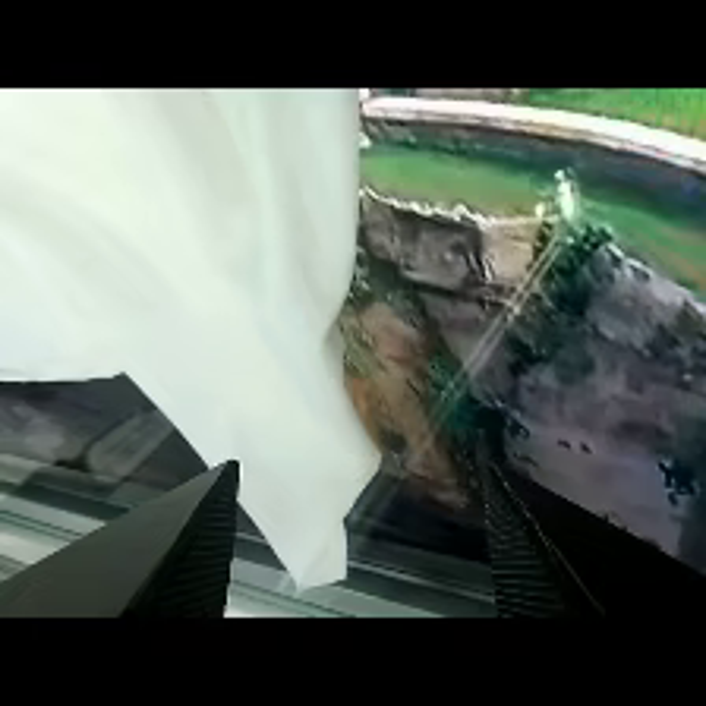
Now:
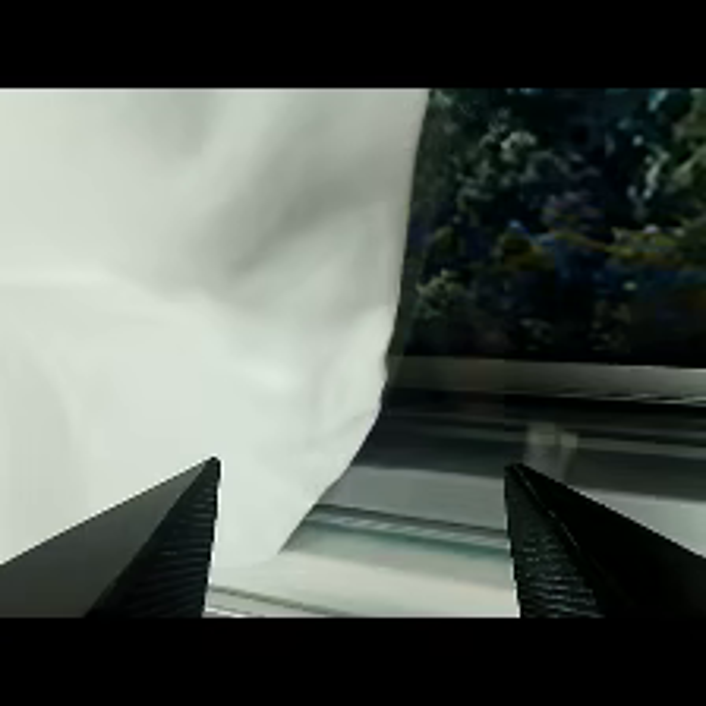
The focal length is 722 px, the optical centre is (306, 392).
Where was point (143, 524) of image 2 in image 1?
on the gripper
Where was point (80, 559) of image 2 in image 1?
on the gripper
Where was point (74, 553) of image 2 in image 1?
on the gripper
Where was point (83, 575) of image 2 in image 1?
on the gripper
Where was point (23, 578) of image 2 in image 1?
on the gripper
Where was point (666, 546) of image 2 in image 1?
on the gripper
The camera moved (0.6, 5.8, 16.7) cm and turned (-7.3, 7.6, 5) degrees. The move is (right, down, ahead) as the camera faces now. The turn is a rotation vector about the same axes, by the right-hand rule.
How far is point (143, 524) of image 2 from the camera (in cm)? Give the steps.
In image 1: it moves with the camera, so can't triangulate
Estimated depth: about 13.8 cm
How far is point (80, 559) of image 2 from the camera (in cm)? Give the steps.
In image 1: it moves with the camera, so can't triangulate
Estimated depth: about 12.1 cm
